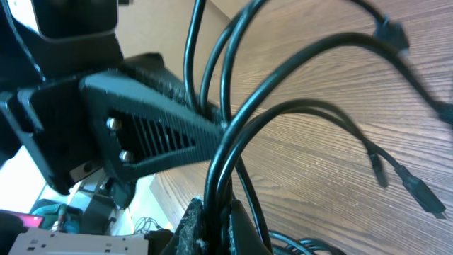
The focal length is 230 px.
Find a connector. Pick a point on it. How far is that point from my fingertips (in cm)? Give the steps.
Where the fingertips would meet: pixel (224, 210), depth ≈ 9.5 cm
Connector: pixel (415, 186), depth ≈ 29.8 cm
Ahead = object depth - fingertip depth = 29.8 - 9.5 = 20.3 cm
Right of the fingertips ≈ 25.1 cm
Down from the fingertips ≈ 4.4 cm
Straight-line distance = sqrt(ahead^2 + right^2 + down^2) = sqrt(20.3^2 + 25.1^2 + 4.4^2) = 32.6 cm
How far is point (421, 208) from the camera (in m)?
0.286
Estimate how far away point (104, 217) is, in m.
3.577
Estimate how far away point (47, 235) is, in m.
0.356
